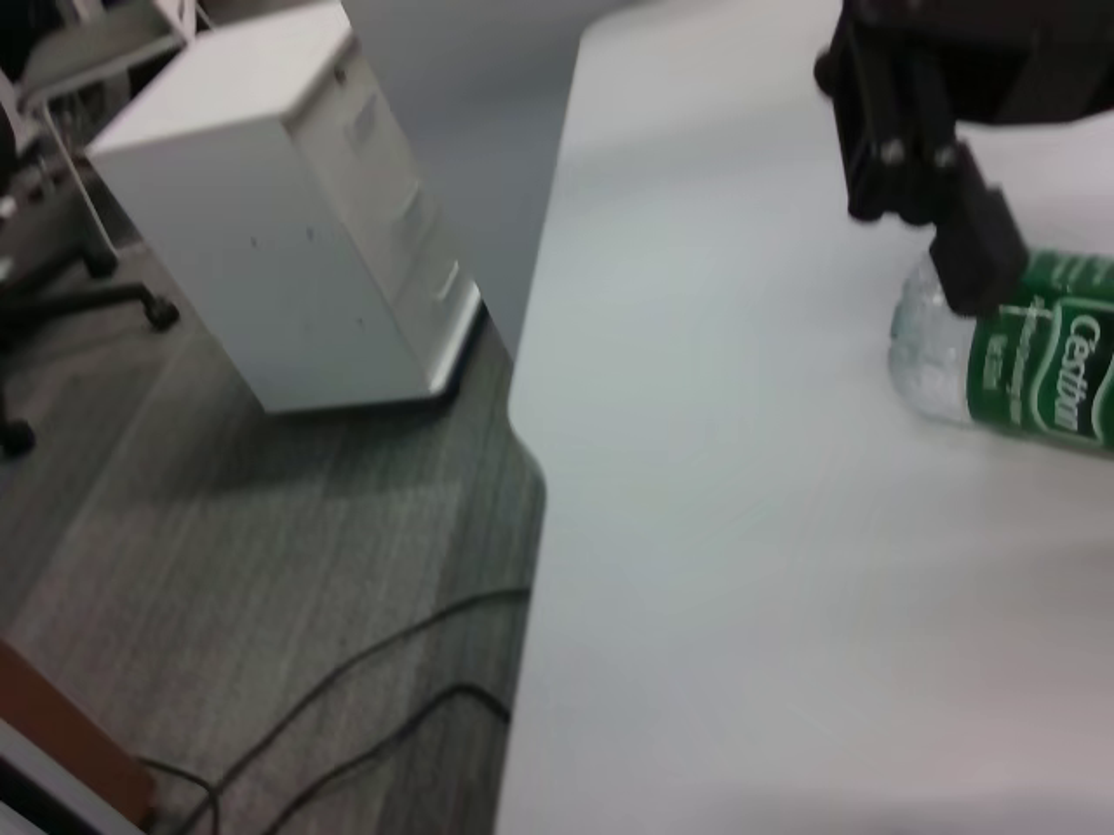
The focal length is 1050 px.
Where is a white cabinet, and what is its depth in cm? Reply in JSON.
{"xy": [298, 228], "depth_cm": 149.4}
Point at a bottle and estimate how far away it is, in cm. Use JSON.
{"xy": [1027, 357], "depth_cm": 31.3}
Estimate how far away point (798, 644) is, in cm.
32.2
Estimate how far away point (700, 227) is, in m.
0.505
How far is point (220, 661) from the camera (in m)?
1.511
